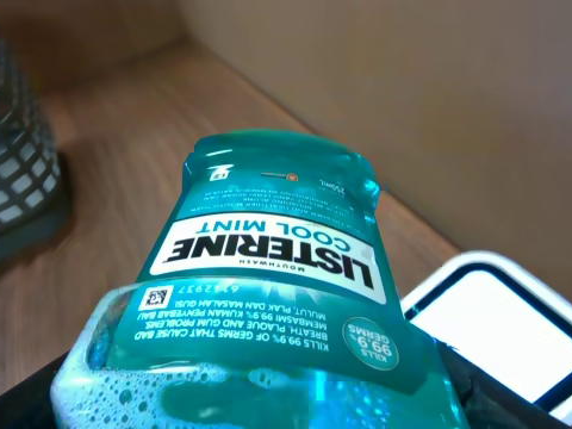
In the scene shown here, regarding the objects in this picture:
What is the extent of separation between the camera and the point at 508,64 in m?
0.221

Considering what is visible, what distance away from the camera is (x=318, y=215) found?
4.14 inches

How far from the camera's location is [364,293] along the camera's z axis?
8.8 cm

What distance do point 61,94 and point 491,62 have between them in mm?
730

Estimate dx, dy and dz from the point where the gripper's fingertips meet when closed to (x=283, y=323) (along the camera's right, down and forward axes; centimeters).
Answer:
(0.4, -1.6, -2.8)

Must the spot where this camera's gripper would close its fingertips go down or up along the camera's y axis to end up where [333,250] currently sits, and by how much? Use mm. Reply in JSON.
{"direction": "up", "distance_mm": 26}

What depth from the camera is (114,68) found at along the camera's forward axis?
2.414ft

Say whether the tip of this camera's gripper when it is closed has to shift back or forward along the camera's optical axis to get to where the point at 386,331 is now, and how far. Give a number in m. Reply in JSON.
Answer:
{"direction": "back", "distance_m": 0.021}

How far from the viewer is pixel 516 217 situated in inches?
10.66

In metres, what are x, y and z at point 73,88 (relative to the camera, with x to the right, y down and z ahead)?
(-0.405, -0.239, 0.711)

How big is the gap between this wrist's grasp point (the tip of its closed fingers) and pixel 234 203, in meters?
0.040

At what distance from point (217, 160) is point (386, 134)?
0.272 m

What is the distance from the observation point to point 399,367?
68 millimetres

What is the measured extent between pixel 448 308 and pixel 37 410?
0.663 feet

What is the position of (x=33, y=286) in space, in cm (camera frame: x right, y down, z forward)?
(-26.2, 7.5, 38.7)

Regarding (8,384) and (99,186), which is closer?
(8,384)

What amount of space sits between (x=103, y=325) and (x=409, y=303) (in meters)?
0.191

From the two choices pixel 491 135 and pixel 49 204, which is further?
pixel 49 204

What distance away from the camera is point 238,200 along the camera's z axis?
0.347ft

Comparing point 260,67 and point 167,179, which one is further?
point 260,67

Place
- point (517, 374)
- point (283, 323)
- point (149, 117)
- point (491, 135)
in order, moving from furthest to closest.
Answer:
1. point (149, 117)
2. point (491, 135)
3. point (517, 374)
4. point (283, 323)

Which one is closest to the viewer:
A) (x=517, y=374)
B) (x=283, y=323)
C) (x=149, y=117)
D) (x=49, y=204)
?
(x=283, y=323)

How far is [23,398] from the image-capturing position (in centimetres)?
6.1

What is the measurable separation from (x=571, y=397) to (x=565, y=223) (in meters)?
0.108

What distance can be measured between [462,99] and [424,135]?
5.4cm

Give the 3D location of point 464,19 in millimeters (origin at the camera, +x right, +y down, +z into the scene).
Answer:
(105, -115, 231)

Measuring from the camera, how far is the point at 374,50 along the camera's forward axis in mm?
317
